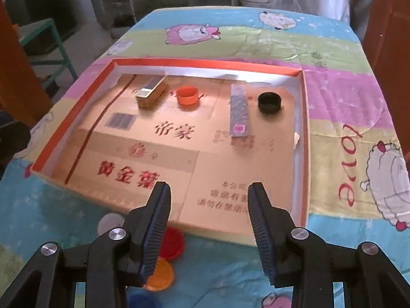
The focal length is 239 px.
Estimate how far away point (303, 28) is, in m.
0.467
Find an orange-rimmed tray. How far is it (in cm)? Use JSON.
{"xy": [76, 111], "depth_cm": 29.6}
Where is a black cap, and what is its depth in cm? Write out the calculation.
Position in the image: (269, 101)
Edge pixels: (257, 103), (281, 103)
Span in the image = 281 - 257 = 24 px
Physical span: about 2.9 cm
Distance = focal length * physical span / span in the image = 239 * 2.9 / 24 = 28.9 cm
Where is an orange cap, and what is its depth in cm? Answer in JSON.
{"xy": [187, 95], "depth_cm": 31.9}
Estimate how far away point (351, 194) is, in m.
0.209
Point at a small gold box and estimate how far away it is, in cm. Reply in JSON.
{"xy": [150, 93], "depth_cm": 30.7}
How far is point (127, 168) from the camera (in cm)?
25.1
